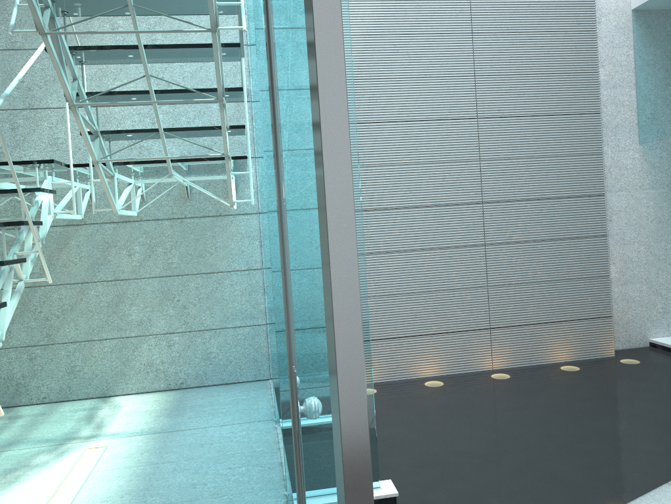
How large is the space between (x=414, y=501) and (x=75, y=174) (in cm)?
267

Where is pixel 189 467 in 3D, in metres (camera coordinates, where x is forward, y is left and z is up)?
(2.77, 0.69, -1.12)

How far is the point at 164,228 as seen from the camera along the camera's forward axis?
13.5ft

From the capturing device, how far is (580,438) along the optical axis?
2.95 meters

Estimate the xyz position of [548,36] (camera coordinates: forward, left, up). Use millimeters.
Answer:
(4350, -1598, 1462)

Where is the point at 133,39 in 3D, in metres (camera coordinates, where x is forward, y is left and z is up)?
(4.06, 1.41, 1.34)

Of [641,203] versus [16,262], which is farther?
[641,203]

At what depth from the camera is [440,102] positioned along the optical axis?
4.23m

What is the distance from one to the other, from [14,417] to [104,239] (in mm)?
1266

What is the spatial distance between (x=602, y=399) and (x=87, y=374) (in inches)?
133

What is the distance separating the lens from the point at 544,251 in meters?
4.36

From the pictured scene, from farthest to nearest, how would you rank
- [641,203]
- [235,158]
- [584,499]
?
[641,203] → [235,158] → [584,499]

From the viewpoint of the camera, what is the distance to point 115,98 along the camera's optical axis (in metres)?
2.83

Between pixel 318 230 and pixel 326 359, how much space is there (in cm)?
15

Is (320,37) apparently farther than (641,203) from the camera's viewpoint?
No

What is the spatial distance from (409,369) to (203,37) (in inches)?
110

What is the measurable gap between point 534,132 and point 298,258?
3.77m

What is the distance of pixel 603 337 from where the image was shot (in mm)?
4434

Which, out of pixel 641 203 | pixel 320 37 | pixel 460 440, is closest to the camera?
pixel 320 37

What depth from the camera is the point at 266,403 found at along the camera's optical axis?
368 centimetres

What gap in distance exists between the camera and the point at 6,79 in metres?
3.93

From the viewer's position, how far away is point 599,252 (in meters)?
4.42

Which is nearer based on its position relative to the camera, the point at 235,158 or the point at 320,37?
the point at 320,37
